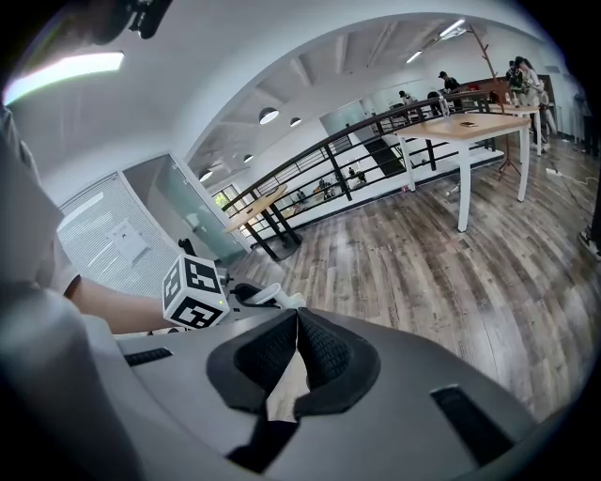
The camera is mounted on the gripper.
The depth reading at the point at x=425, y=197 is 1.23 m.
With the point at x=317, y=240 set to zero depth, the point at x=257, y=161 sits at 4.83 m.
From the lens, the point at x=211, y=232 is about 2.57 m away.
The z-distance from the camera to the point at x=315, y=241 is 1.77 m.
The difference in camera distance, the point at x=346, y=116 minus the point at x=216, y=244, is 2.54 m.
